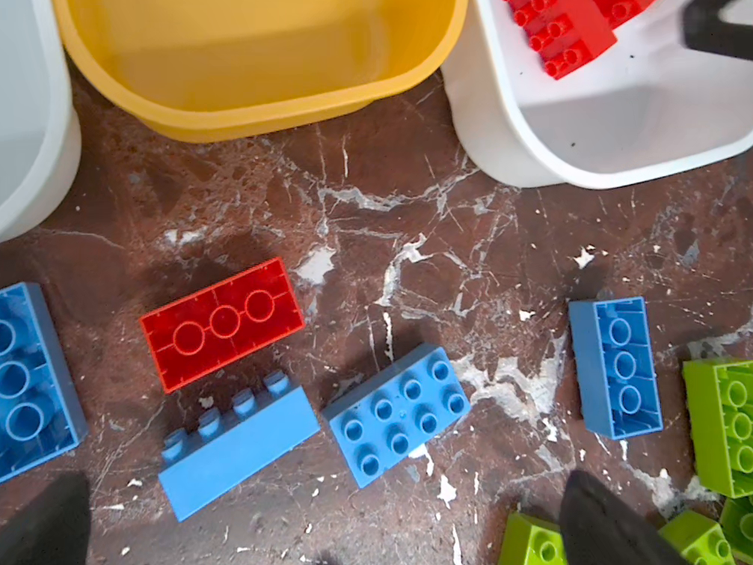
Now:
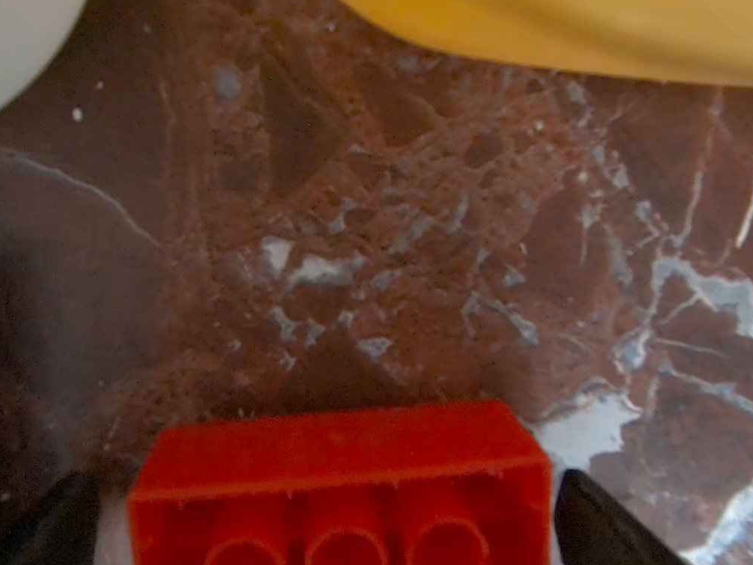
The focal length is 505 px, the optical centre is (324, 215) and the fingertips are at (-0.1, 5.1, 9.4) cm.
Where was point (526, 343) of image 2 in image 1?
[281, 238]
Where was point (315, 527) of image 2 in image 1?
[210, 310]
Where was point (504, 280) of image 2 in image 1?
[263, 217]
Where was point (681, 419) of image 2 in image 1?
[352, 248]
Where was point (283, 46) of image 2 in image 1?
[152, 159]
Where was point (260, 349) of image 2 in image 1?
[176, 275]
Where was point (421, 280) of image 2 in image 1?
[231, 227]
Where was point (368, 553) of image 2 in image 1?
[231, 314]
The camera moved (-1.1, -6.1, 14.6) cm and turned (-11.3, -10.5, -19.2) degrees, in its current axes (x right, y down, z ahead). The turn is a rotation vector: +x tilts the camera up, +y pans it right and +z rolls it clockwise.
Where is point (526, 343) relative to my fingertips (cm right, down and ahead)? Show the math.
In image 1: (281, 238)
Lens distortion: small
Without the rotation = (281, 238) rotated by (11.3, 10.5, 19.2) degrees = (384, 139)
Parallax in y = 139 - 343 = -204 px
Pixels from centre = 139 - 215 = -76 px
Depth = (focal length × move down - pixels from centre × move ahead) / parallax = (505 × (-6.1) - (-76) × 14.6) / (-204) = (-3080.5 - (-1109.6)) / (-204) = -1970.9 / (-204) = 9.7 cm
Right of the camera ≈ 3.9 cm
Down from the camera ≈ 2.3 cm
From the fingertips = (right, down, depth) - fingertips = (3.9, 2.3, 9.7) - (-0.1, 5.1, 9.4) = (4.0, -2.8, 0.3) cm
Would the fingertips close on that exact spot? no
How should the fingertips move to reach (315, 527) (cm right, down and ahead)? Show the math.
In image 1: (210, 310)
Lens distortion: small
Without the rotation = (210, 310) rotated by (11.3, 10.5, 19.2) degrees = (296, 184)
Parallax in y = 184 - 527 = -343 px
Pixels from centre = 184 - 215 = -31 px
Depth = (focal length × move down - pixels from centre × move ahead) / parallax = (505 × (-6.1) - (-31) × 14.6) / (-343) = (-3080.5 - (-452.6)) / (-343) = -2627.9 / (-343) = 7.7 cm
Right of the camera ≈ -0.1 cm
Down from the camera ≈ 4.4 cm
From the fingertips = (right, down, depth) - fingertips = (-0.1, 4.4, 7.7) - (-0.1, 5.1, 9.4) = (0.0, -0.7, -1.7) cm
Would the fingertips close on that exact spot? maybe
